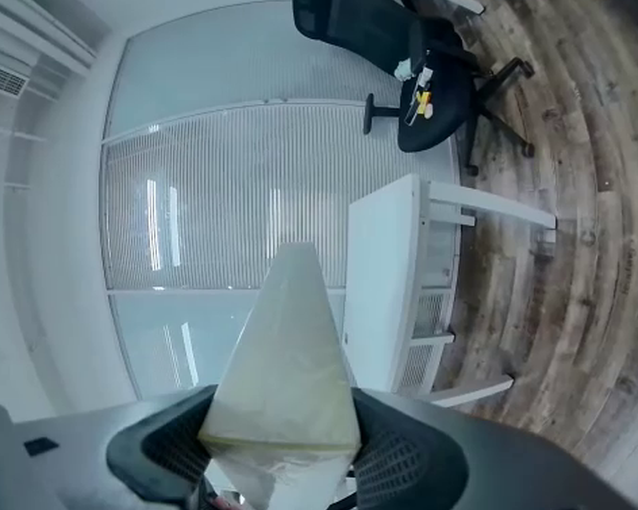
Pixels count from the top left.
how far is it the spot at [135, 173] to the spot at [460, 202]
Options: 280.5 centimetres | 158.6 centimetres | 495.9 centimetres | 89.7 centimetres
158.6 centimetres
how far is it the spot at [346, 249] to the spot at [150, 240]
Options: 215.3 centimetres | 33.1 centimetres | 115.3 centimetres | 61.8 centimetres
115.3 centimetres
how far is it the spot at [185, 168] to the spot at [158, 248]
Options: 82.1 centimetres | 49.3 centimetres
49.3 centimetres
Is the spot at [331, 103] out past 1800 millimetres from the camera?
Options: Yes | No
No
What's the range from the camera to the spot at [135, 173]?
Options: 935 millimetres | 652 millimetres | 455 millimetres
935 millimetres
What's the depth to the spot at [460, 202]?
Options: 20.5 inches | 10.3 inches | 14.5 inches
20.5 inches
